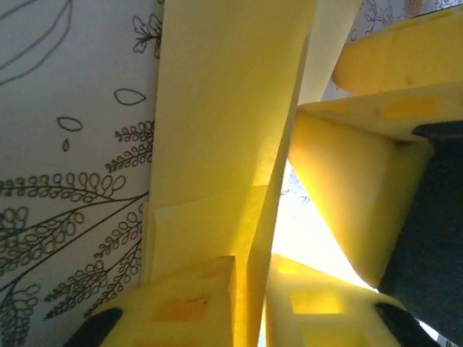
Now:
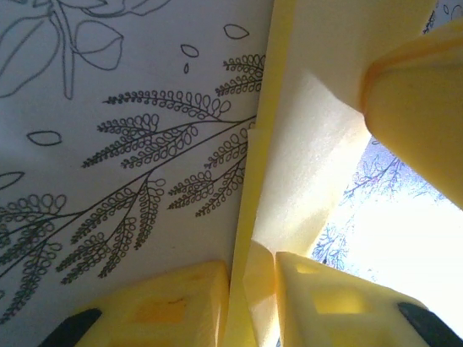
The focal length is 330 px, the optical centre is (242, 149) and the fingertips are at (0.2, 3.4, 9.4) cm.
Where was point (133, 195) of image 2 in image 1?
out of view
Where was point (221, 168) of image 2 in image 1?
[116, 254]
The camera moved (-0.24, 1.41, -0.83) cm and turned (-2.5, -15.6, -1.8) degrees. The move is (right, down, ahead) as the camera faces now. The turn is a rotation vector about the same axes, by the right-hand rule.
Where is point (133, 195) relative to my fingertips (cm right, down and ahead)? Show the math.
Same point in image 1: out of view, so can't triangulate
Depth by eye ≈ 7.4 cm
Right of the camera = (x − centre x) × depth ÷ focal length = (133 − 242) × 7.4 ÷ 330 = -2.4 cm
Down from the camera = (y − centre y) × depth ÷ focal length = (195 − 149) × 7.4 ÷ 330 = 1.0 cm
From the fingertips = (right, down, depth) − fingertips = (-2.4, 1.0, 7.4) − (0.2, 3.4, 9.4) = (-2.6, -2.4, -2.0) cm
Between the fingers? no
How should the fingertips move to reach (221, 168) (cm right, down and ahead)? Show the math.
Same point in image 1: (116, 254)
Lens distortion: small
Without the rotation = (116, 254) rotated by (2.5, 15.6, 1.8) degrees = (210, 230)
Shift in y = 230 − 168 = 62 px
Pixels from centre = 230 − 149 = 81 px
Depth = (focal length × move down − pixels from centre × move ahead) ÷ shift = (330 × 1.41 − 81 × (-0.83)) ÷ 62 = (465.3 − (-67.23)) ÷ 62 = 532.53 ÷ 62 = 8.6 cm
Right of the camera = (x − centre x) × depth ÷ focal length = (221 − 242) × 8.6 ÷ 330 = -0.5 cm
Down from the camera = (y − centre y) × depth ÷ focal length = (168 − 149) × 8.6 ÷ 330 = 0.5 cm
From the fingertips = (right, down, depth) − fingertips = (-0.5, 0.5, 8.6) − (0.2, 3.4, 9.4) = (-0.7, -2.9, -0.8) cm
Between the fingers? no
